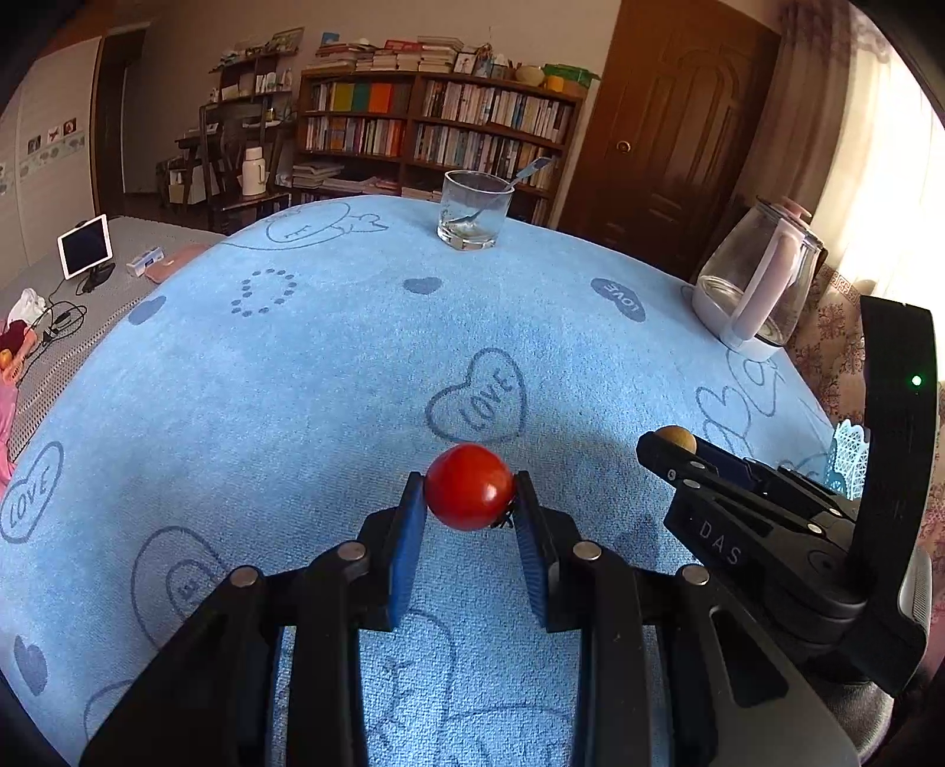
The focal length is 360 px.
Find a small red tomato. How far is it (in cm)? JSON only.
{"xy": [468, 494], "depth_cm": 10.5}
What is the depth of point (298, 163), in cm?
183.0
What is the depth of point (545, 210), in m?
1.660
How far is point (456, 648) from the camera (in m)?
0.119
